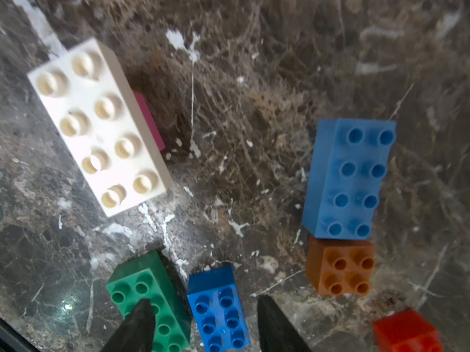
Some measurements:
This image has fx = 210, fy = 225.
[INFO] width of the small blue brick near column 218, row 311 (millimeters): 31
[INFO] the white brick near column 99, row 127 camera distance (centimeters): 9.0
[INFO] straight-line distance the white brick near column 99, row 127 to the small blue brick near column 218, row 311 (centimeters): 12.2
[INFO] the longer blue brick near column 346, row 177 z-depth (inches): 4.4
